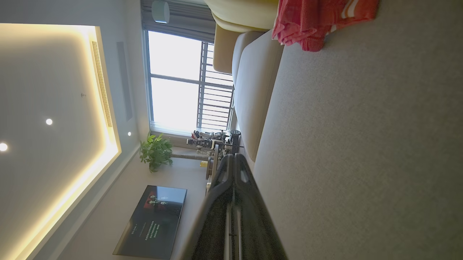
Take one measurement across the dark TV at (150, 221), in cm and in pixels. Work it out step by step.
Physical size ≈ 75.4 cm
Edges: (131, 217), (177, 228)
Apparent size = √((177 - 131)² + (228 - 217)²) = 47 px
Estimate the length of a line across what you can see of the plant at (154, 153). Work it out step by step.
Physical size ≈ 67.9 cm
Edges: (139, 153), (171, 153)
Apparent size = 171 - 139 = 32 px
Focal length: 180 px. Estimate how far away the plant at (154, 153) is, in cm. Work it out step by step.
Distance from the camera = focal length × physical size / apparent size = 180 × 67.9 / 32 = 381.9 cm
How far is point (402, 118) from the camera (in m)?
0.126
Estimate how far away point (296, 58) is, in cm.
30.4
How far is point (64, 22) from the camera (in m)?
2.047
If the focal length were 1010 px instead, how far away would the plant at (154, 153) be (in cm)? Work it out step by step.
Distance from the camera = focal length × physical size / apparent size = 1010 × 67.9 / 32 = 2143.1 cm
